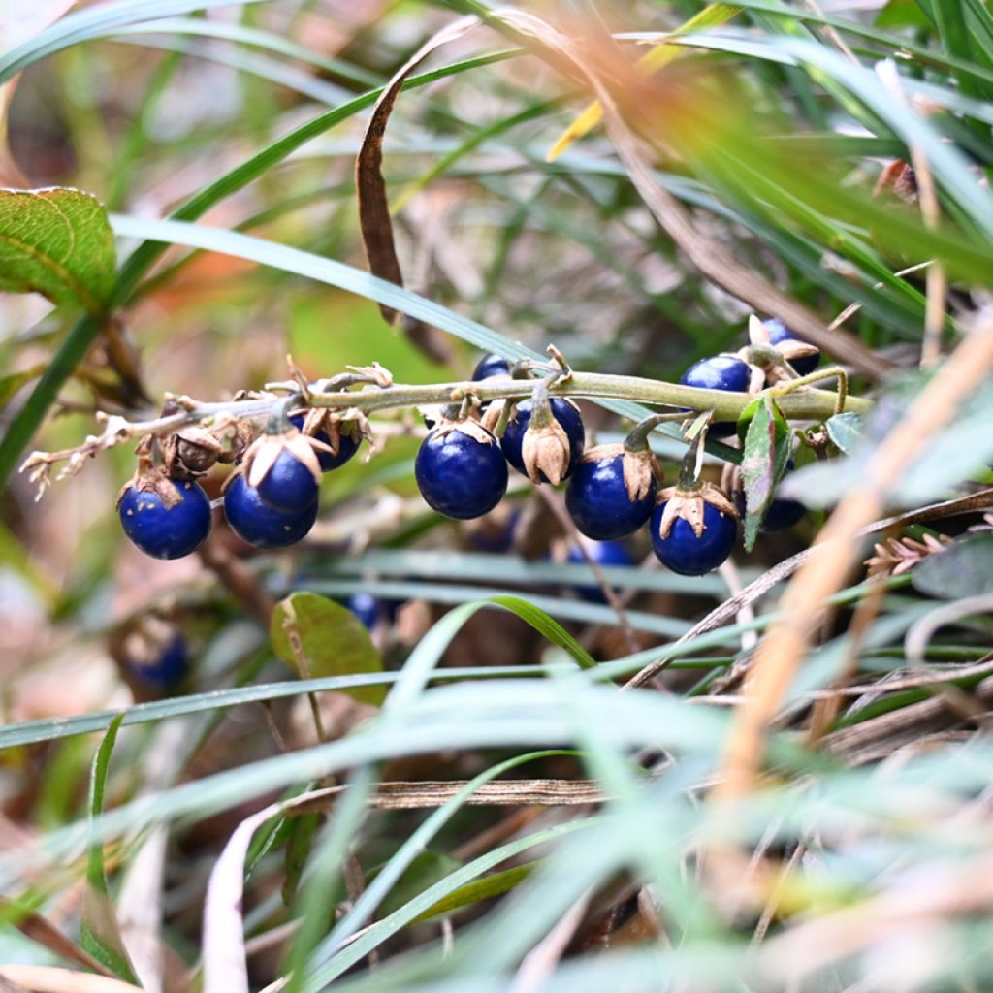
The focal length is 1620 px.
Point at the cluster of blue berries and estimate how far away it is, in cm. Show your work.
Location: (466, 469)
Edge pixels: (124, 495), (815, 366)
Apparent span = sqrt((815 - 124)^2 + (495 - 366)^2) = 703 px
Physical span ≈ 5.9 cm
Distance = focal length * physical span / apparent span = 1620 * 5.9 / 703 = 13.6 cm
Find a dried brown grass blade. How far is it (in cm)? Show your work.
Location: (675, 212)
Edge pixels: (511, 10), (866, 373)
Apparent span = sqrt((866 - 511)^2 + (373 - 10)^2) = 508 px
Physical span ≈ 4.5 cm
Distance = focal length * physical span / apparent span = 1620 * 4.5 / 508 = 14.4 cm
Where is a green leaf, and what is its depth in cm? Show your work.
Location: (97, 892)
Edge pixels: (108, 967), (112, 720)
Apparent span = sqrt((112 - 108)^2 + (967 - 720)^2) = 247 px
Physical span ≈ 2.1 cm
Distance = focal length * physical span / apparent span = 1620 * 2.1 / 247 = 13.8 cm
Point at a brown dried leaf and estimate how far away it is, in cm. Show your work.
Location: (379, 200)
Edge pixels: (391, 322), (430, 39)
Apparent span = sqrt((430 - 391)^2 + (322 - 39)^2) = 286 px
Physical span ≈ 2.7 cm
Distance = focal length * physical span / apparent span = 1620 * 2.7 / 286 = 15.3 cm
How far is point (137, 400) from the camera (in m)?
0.178
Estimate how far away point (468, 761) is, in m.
0.184
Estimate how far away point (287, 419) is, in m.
0.132
